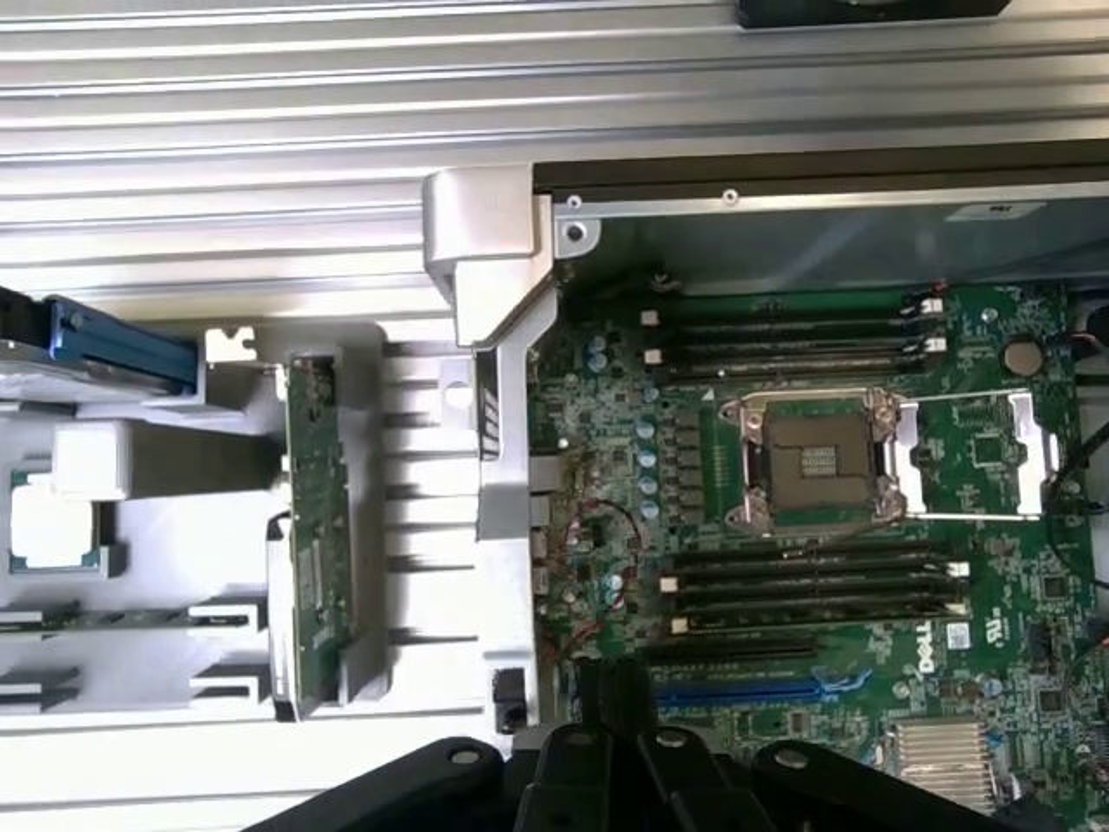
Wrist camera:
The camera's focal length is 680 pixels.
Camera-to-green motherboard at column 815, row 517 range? Somewhere near 0.358 m.
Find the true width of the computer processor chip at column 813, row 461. Maybe 0.078 m.
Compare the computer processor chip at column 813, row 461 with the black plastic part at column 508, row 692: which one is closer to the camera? the black plastic part
